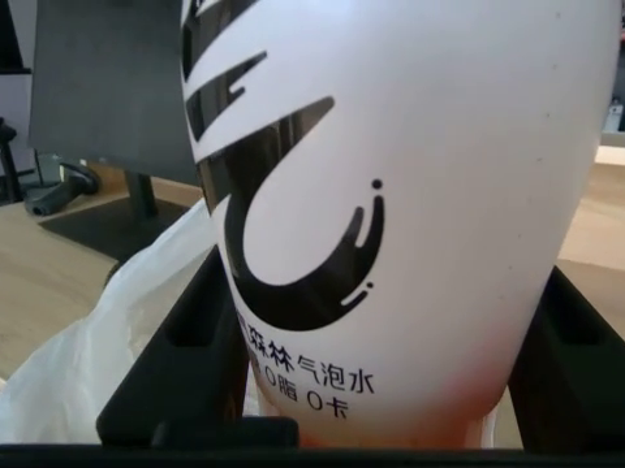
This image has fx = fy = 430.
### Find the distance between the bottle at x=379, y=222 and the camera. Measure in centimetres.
~6.0 centimetres

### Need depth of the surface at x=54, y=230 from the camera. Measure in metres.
~0.695 metres

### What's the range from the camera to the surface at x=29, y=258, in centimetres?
~61.7 centimetres

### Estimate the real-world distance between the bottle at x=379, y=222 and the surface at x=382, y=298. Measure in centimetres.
~1.3 centimetres

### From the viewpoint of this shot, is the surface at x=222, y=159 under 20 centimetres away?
yes

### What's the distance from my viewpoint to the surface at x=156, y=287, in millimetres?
~393 millimetres

